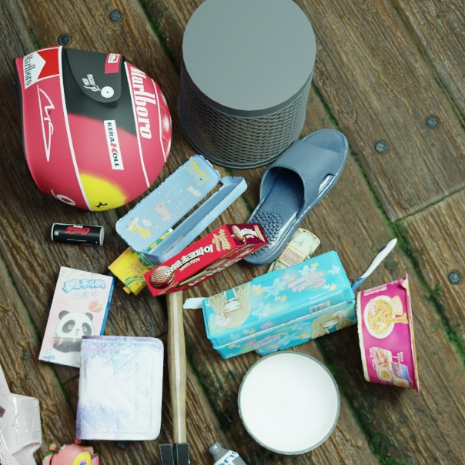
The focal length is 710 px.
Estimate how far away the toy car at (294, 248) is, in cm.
114.0
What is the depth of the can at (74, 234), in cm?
115.4
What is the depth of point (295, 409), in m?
1.052
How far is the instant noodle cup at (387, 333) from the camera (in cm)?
106.8
